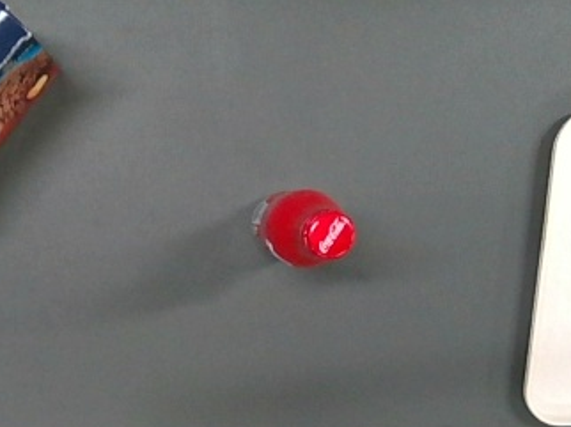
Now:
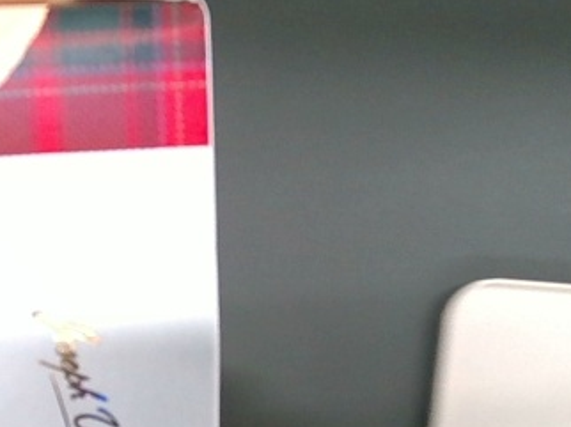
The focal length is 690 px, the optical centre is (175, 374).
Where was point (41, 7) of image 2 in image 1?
out of view
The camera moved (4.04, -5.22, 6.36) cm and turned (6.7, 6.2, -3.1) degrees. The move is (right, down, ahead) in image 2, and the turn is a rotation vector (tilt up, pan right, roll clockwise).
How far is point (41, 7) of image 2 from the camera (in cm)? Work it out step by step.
Same point in image 1: out of view, so can't triangulate
Depth by eye ~ 9.3 cm
